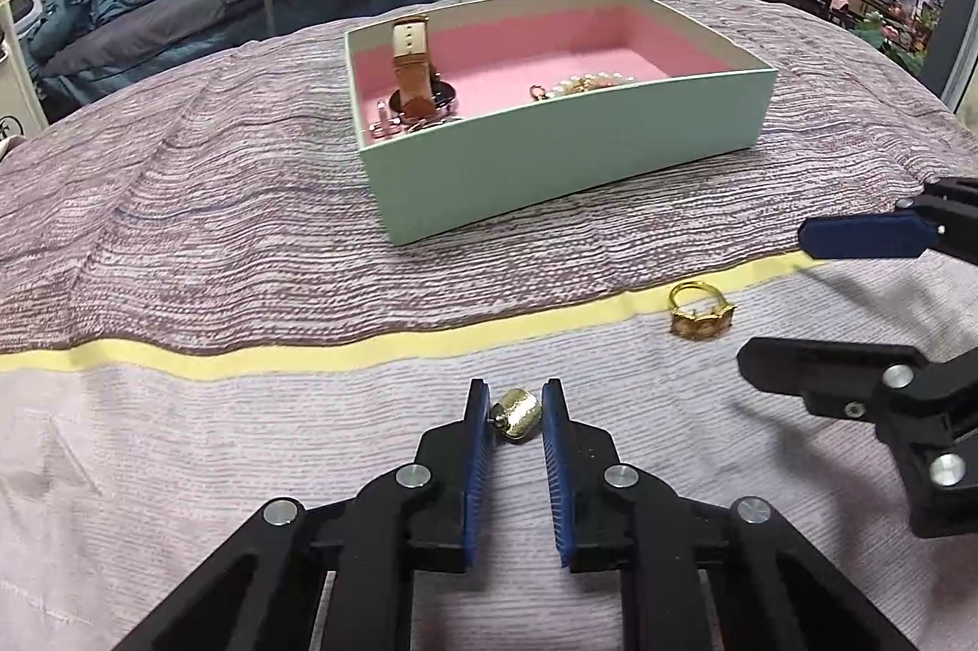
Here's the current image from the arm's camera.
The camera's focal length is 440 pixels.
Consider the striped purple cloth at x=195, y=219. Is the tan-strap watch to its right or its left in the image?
right
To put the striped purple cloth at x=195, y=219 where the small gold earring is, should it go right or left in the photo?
right
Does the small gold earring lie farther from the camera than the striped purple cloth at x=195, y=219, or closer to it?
closer
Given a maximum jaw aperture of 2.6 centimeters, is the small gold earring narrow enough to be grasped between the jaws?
yes
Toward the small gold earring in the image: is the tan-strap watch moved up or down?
down
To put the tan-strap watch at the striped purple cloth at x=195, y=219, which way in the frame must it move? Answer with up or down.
down
